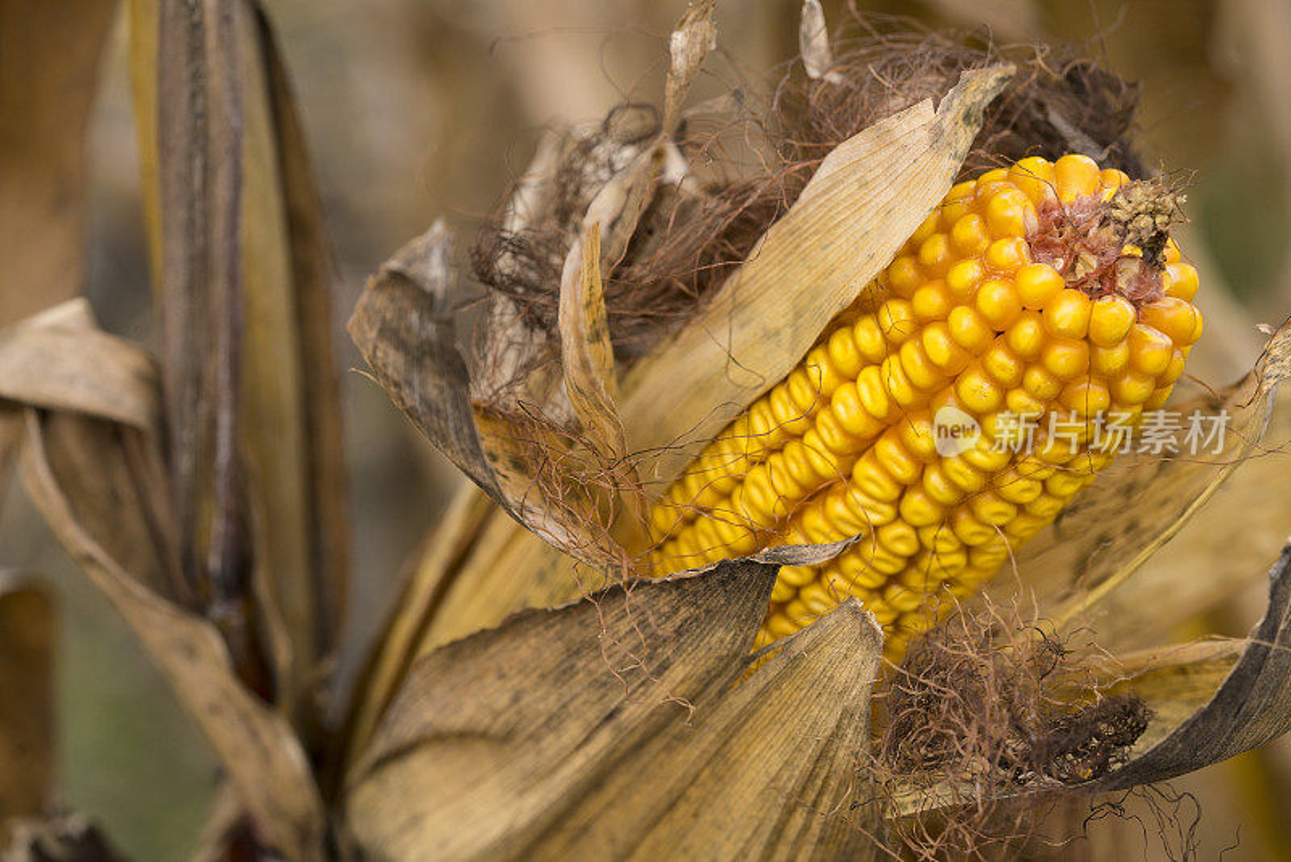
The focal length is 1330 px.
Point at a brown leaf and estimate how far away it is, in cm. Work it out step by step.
Position in the image: (801, 280)
Edges: (636, 451), (998, 66)
Span in pixels = sqrt((998 - 636)^2 + (451 - 66)^2) = 528 px
Actual span ≈ 10.4 cm
Distance from the camera = focal length * actual span / span in pixels = 1330 * 10.4 / 528 = 26.2 cm
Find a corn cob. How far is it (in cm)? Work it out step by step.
Position in the image: (931, 354)
Edges: (655, 572), (1159, 213)
Span in pixels = sqrt((1159 - 655)^2 + (572 - 213)^2) = 619 px
Actual span ≈ 11.8 cm
Distance from the camera = focal length * actual span / span in pixels = 1330 * 11.8 / 619 = 25.4 cm
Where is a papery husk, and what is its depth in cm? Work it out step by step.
Position in the image: (438, 365)
Edges: (360, 699), (1004, 79)
Span in pixels = sqrt((1004 - 360)^2 + (699 - 79)^2) = 894 px
Actual span ≈ 17.5 cm
Distance from the camera = focal length * actual span / span in pixels = 1330 * 17.5 / 894 = 26.0 cm
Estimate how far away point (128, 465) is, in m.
0.357
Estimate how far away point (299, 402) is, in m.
0.375
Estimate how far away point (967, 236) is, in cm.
24.9
